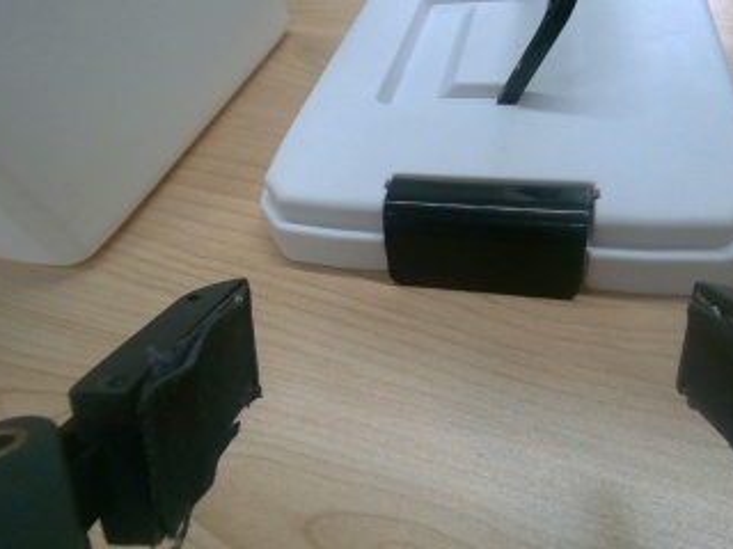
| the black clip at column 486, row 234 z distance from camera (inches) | 6.5 |
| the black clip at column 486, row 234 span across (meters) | 0.039 |
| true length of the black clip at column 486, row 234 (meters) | 0.066 |
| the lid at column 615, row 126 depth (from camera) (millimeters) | 180 |
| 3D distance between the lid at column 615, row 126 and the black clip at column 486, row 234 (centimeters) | 6.5 |
